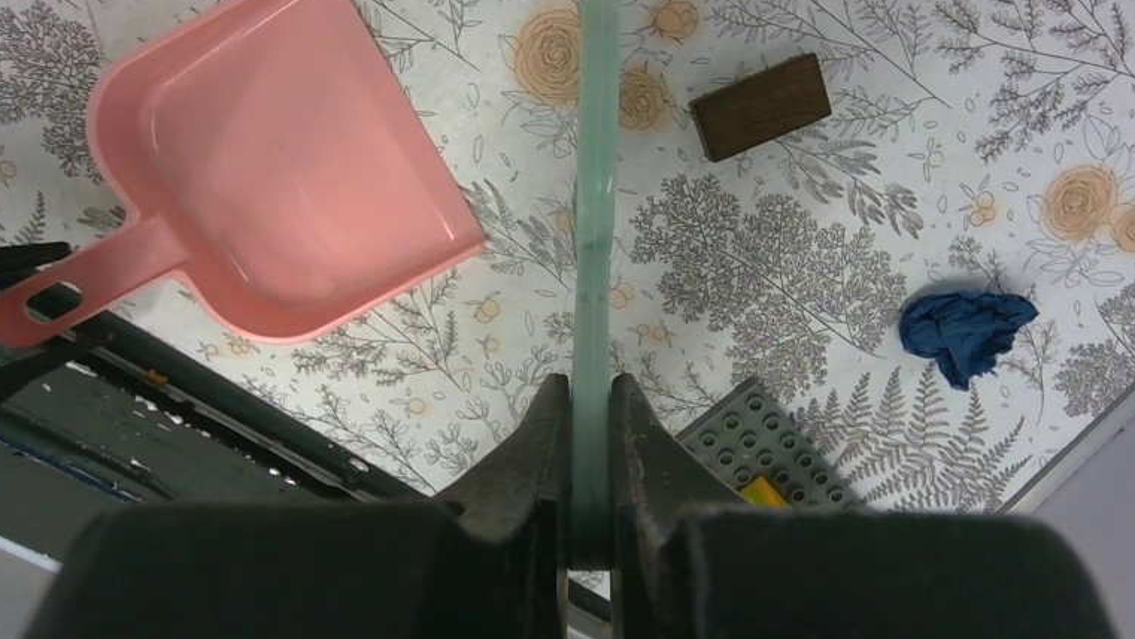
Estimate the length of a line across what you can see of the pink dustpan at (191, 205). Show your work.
Actual size ≈ 13.8 cm
Opposite edges: (114, 64), (266, 341)
Size in pixels = sqrt((266 - 114)^2 + (341 - 64)^2) = 316 px
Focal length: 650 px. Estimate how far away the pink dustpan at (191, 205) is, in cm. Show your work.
Depth = focal length * actual size / size in pixels = 650 * 13.8 / 316 = 28.4 cm
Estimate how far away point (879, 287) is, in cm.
34.3
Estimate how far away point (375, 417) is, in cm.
35.0
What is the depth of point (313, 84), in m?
0.295
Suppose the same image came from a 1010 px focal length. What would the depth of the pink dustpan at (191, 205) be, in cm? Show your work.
Depth = focal length * actual size / size in pixels = 1010 * 13.8 / 316 = 44.1 cm
